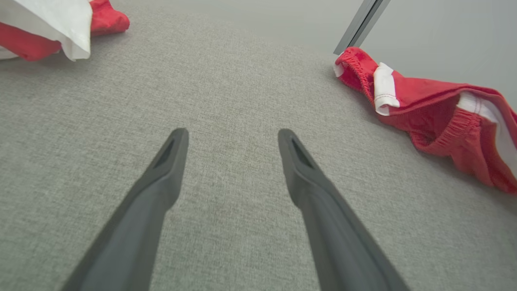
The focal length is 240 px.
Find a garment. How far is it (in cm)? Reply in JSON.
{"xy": [436, 102], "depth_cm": 22.1}
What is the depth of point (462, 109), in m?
0.202
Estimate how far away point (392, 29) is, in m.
0.668
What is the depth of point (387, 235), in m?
0.168
